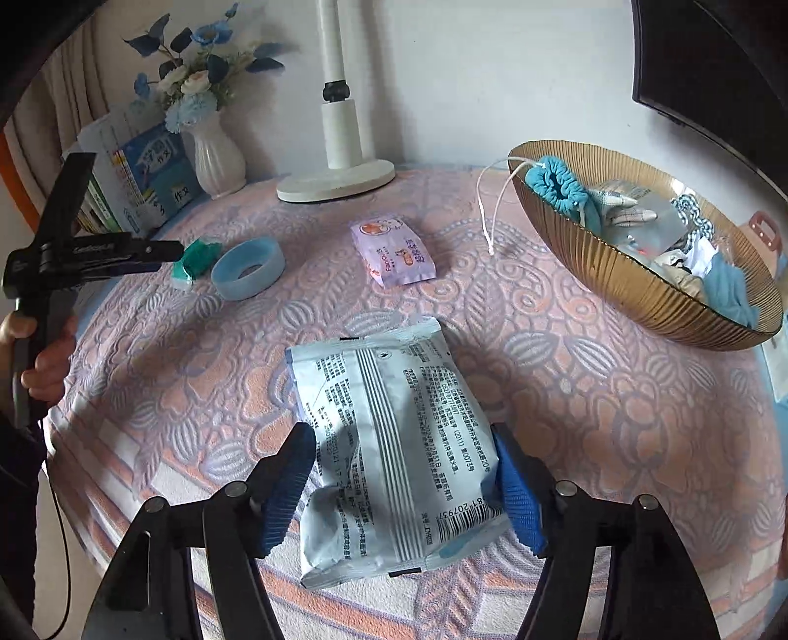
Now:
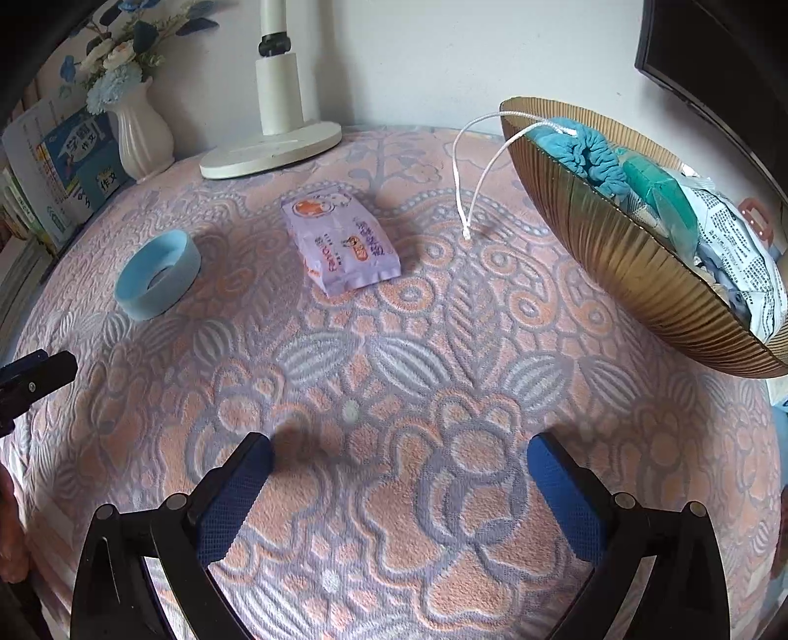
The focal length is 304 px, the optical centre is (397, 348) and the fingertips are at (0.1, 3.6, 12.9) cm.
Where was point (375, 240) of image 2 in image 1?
[418, 252]
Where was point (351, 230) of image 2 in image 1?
[402, 245]
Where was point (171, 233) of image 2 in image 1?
[261, 240]
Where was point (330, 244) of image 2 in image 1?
[387, 253]
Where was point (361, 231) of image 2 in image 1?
[408, 246]
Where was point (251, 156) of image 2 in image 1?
[321, 186]
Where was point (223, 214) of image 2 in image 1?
[301, 230]
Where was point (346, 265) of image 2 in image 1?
[397, 267]
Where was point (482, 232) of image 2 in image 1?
[501, 251]
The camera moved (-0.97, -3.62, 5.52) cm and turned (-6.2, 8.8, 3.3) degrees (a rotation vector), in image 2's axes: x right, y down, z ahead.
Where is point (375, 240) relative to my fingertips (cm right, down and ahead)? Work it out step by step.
In image 1: (418, 252)
Lens distortion: small
Corrected for the turn = (418, 252) rotated by (6.2, -8.8, -3.3) degrees = (364, 214)
Disparity in y = 214 - 240 = -26 px
Pixels from centre = 214 - 348 = -134 px
Depth = (focal length · move down - pixels from centre · move ahead) / disparity = (304 · (-3.62) - (-134) · 5.52) / (-26) = (-1100.48 - (-739.68)) / (-26) = -360.8 / (-26) = 13.9 cm
Right of the camera ≈ -1.0 cm
Down from the camera ≈ -5.1 cm
From the fingertips = (right, down, depth) - fingertips = (-1.0, -5.1, 13.9) - (0.1, 3.6, 12.9) = (-1.1, -8.7, 1.0) cm
Between the fingers? no
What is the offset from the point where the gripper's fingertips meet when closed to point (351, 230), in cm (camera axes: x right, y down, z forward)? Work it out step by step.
In image 1: (402, 245)
Lens distortion: small
Corrected for the turn = (402, 245) rotated by (6.2, -8.8, -3.3) degrees = (347, 207)
Disparity in y = 207 - 230 = -23 px
Pixels from centre = 207 - 348 = -141 px
Depth = (focal length · move down - pixels from centre · move ahead) / disparity = (304 · (-3.62) - (-141) · 5.52) / (-23) = (-1100.48 - (-778.32)) / (-23) = -322.16 / (-23) = 14.0 cm
Right of the camera ≈ -2.2 cm
Down from the camera ≈ -5.8 cm
From the fingertips = (right, down, depth) - fingertips = (-2.2, -5.8, 14.0) - (0.1, 3.6, 12.9) = (-2.3, -9.4, 1.1) cm
Between the fingers? no
